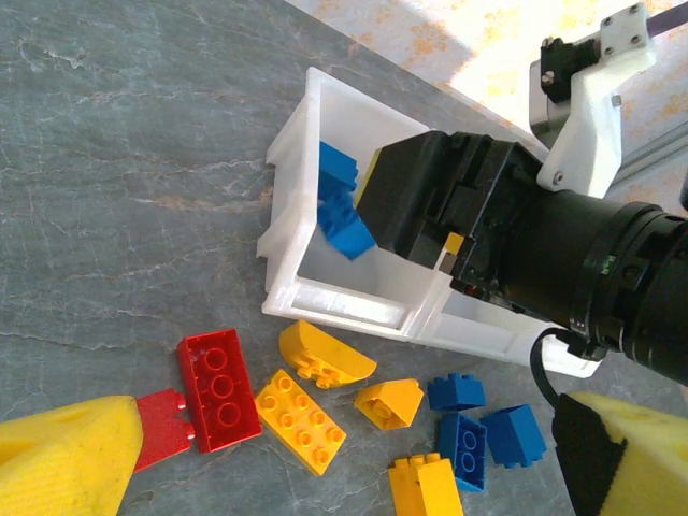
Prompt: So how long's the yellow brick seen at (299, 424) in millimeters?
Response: 62 mm.

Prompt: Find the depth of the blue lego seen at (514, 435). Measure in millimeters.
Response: 339 mm.

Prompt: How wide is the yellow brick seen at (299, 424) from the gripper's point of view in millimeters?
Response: 32 mm.

